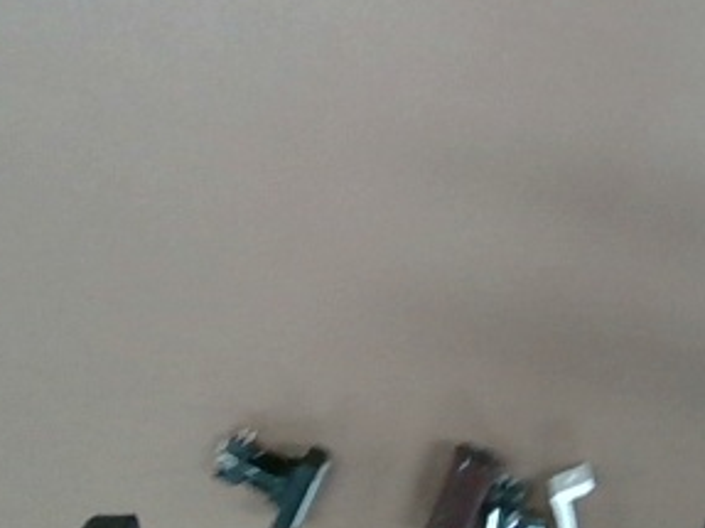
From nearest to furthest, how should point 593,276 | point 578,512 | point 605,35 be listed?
point 605,35 < point 593,276 < point 578,512

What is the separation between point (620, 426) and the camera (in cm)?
60.6

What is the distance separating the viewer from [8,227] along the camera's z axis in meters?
0.60

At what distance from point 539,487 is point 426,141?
9.38 inches

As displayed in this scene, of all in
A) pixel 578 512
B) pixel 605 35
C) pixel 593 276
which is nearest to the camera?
pixel 605 35

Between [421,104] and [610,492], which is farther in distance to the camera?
[610,492]

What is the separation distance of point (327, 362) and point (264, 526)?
119 mm

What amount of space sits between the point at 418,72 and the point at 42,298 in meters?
0.27

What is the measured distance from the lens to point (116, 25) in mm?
566

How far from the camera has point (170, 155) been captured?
22.92 inches

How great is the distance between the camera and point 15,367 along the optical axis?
0.62 m

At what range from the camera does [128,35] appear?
56.7cm

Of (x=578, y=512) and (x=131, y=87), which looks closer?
(x=131, y=87)

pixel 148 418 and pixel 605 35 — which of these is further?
pixel 148 418

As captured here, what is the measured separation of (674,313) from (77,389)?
376mm

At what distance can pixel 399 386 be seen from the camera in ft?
2.00

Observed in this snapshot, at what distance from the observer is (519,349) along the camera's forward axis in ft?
1.96

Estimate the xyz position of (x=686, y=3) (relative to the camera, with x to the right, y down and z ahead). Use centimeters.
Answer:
(19.9, -15.5, 54.0)

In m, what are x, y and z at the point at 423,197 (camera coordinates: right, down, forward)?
(0.044, -0.041, 0.579)

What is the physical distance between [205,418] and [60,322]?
106 millimetres

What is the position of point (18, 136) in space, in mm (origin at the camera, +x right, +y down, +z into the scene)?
(-194, -76, 585)

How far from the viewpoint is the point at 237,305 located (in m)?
0.60

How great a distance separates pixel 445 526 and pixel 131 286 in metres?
0.24
